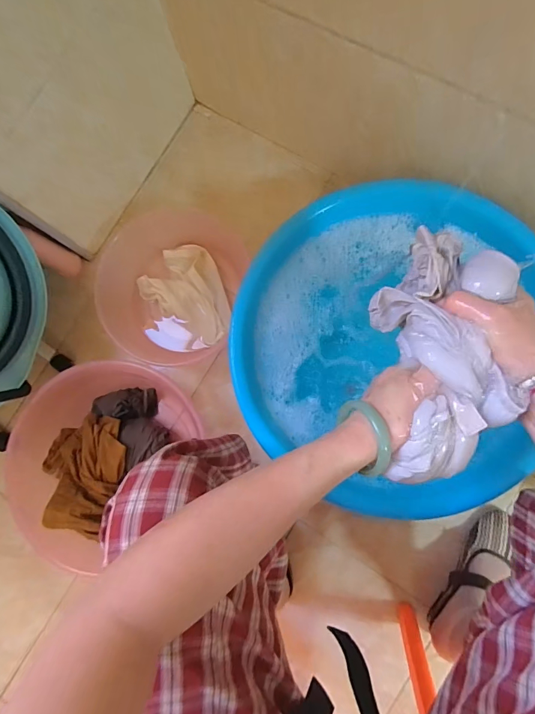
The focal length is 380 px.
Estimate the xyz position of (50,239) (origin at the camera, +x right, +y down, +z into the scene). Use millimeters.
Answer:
(-405, -220, 702)

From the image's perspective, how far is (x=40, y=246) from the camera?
26.85 inches

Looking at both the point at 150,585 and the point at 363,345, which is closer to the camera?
the point at 150,585

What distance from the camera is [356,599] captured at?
668 millimetres

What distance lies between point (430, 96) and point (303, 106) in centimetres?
24.4

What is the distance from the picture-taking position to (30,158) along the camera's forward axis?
576 mm

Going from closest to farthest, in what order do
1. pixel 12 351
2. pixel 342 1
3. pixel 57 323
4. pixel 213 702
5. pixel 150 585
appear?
pixel 150 585, pixel 213 702, pixel 342 1, pixel 12 351, pixel 57 323

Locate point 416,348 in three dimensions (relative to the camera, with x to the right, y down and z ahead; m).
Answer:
(0.131, -0.007, 0.330)

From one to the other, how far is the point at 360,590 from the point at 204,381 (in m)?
0.472

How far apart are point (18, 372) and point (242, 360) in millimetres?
398

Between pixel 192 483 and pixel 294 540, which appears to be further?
pixel 294 540

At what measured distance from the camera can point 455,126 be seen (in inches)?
19.90

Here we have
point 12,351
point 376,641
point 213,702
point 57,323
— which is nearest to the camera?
point 213,702

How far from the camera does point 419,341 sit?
327 mm

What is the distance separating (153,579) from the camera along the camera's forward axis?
22.4 cm

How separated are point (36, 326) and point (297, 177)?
1.885 feet

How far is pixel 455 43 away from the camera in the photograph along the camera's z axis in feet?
1.364

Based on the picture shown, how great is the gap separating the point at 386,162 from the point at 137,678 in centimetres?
71.9

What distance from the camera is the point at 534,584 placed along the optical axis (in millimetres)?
352

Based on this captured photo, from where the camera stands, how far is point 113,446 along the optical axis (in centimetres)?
65.1

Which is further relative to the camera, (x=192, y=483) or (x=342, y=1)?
(x=342, y=1)

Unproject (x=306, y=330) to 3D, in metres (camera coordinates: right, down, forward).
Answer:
(0.065, -0.044, 0.619)

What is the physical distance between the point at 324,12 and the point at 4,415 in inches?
34.01
